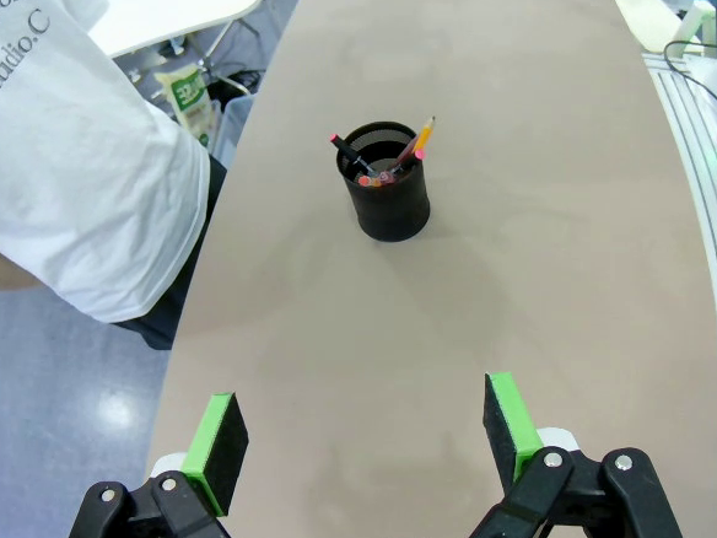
Not the pixel distance, the real one: how far is the surface at (327, 200) from the surface at (253, 251)? Roughly is fine. Answer: 11 cm
Estimate how far from the lens the surface at (327, 200) is. Roughly is fine. Answer: 52 cm
How far is the surface at (253, 251) from where the picture was taken? Roughly is fine. Answer: 52 cm
Compute the depth difference, the surface at (66, 479) minus the surface at (394, 514). Roughly is fine. Answer: 107 cm
Estimate depth: the surface at (327, 362). Roughly is fine. Answer: 44 cm
Find the distance between the surface at (652, 369) and the camera. Roughly is fine. Answer: 36 cm
